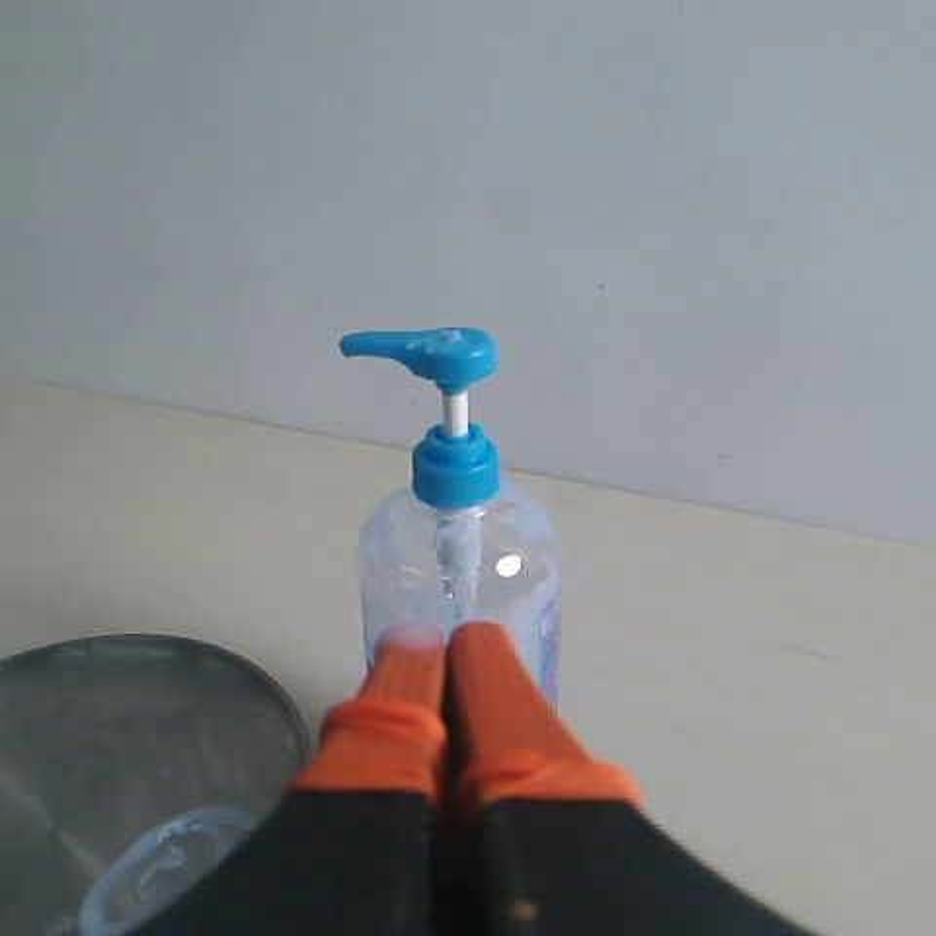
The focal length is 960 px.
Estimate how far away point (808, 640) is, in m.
0.55
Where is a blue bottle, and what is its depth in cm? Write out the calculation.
Location: (486, 556)
Edge pixels: (366, 523), (545, 510)
Apparent size = √((545 - 366)² + (523 - 510)²) = 179 px
Physical size ≈ 7.1 cm
Depth = focal length · physical size / apparent size = 960 · 7.1 / 179 = 38.1 cm
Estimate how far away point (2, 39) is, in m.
0.73
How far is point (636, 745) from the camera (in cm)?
49.2
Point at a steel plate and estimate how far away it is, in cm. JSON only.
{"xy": [30, 763], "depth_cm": 50.8}
